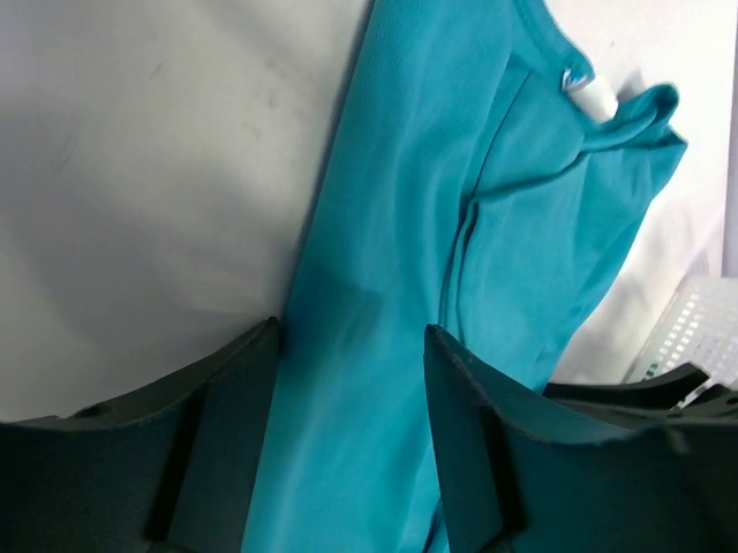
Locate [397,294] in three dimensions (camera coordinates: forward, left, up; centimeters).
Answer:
(17.9, -1.2, -0.6)

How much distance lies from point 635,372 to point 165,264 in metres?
0.580

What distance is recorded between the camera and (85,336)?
4.46 inches

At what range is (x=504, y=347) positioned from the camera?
24.7 cm

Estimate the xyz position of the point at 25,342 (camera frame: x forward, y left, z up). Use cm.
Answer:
(10.5, 8.0, -1.5)

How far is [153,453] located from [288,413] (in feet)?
0.345

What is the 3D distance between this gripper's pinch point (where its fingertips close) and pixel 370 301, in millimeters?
24

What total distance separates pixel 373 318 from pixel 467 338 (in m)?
0.057

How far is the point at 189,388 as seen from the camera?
8.7cm

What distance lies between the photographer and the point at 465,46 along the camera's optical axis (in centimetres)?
15.3

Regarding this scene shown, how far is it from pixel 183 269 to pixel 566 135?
0.580 ft

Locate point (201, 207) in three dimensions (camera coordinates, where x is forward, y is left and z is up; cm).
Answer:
(12.0, 4.4, 1.9)

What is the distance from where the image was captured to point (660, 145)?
26.1cm

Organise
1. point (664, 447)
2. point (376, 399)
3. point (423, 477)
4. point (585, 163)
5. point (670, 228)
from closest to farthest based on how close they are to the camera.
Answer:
1. point (664, 447)
2. point (376, 399)
3. point (585, 163)
4. point (423, 477)
5. point (670, 228)

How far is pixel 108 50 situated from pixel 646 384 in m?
0.375

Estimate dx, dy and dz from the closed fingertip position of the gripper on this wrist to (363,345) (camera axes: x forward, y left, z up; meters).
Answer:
(0.029, -0.005, -0.008)

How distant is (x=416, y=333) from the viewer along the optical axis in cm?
19.6

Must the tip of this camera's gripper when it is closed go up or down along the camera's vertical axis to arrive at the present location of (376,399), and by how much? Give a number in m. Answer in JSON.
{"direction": "down", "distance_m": 0.035}

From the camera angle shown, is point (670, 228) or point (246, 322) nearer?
point (246, 322)

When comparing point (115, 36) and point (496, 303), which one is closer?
point (115, 36)

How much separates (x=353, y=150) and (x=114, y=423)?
10.2 cm

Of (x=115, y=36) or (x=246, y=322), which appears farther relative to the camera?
(x=246, y=322)

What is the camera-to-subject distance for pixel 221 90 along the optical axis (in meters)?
0.111

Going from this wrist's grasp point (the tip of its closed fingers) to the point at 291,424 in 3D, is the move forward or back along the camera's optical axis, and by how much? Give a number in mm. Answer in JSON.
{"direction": "forward", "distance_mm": 20}

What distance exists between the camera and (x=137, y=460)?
60mm

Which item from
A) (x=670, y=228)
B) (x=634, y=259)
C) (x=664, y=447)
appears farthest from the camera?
(x=670, y=228)

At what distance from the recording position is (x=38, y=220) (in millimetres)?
97
